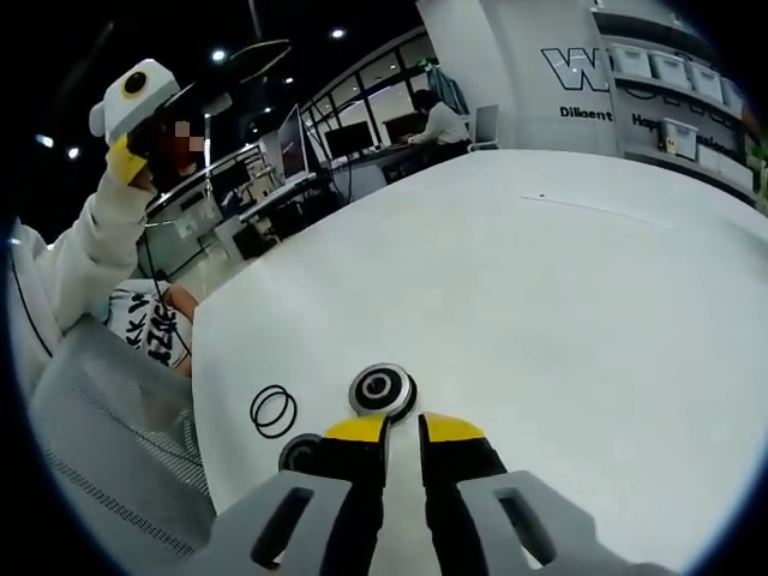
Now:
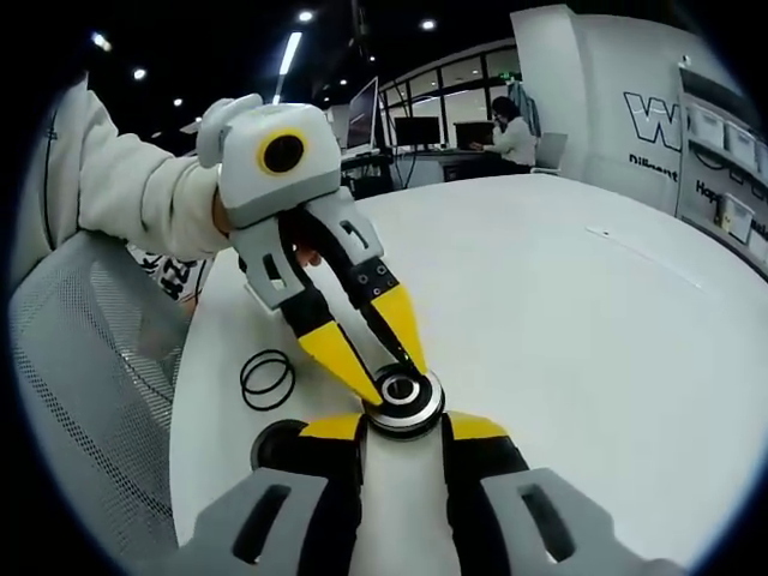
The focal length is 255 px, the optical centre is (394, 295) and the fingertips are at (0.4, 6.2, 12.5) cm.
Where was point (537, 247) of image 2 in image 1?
[478, 230]
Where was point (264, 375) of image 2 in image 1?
[270, 408]
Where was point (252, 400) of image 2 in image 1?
[266, 431]
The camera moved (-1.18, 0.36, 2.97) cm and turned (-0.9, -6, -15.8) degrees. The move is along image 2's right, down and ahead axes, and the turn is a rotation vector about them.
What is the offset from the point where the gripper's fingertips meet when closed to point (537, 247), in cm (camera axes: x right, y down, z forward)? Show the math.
Same point in image 1: (478, 230)
Lens distortion: too large to triangulate
Estimated depth ≈ 28.1 cm
Right of the camera ≈ 17.8 cm
Down from the camera ≈ -6.0 cm
From the fingertips = (right, down, depth) − fingertips = (17.8, -6.0, 28.1) − (0.4, 6.2, 12.5) = (17.4, -12.2, 15.6) cm
Between the fingers? no
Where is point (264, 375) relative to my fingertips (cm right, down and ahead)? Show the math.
Same point in image 1: (270, 408)
Lens distortion: too large to triangulate
Estimated depth ≈ 16.3 cm
Right of the camera ≈ -9.6 cm
Down from the camera ≈ 5.8 cm
From the fingertips = (right, down, depth) − fingertips = (-9.6, 5.8, 16.3) − (0.4, 6.2, 12.5) = (-10.0, -0.4, 3.8) cm
Between the fingers? no
